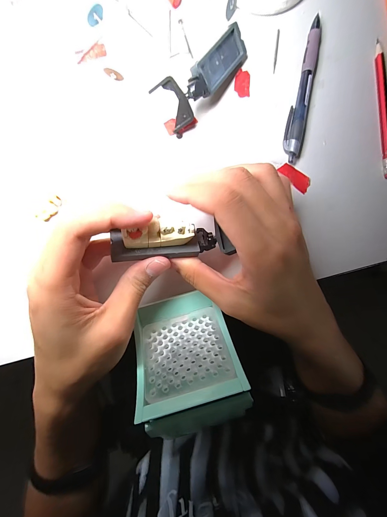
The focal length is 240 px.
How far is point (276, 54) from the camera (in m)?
0.226
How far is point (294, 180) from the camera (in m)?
0.222
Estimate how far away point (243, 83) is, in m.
0.223
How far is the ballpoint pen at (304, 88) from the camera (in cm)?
22.3
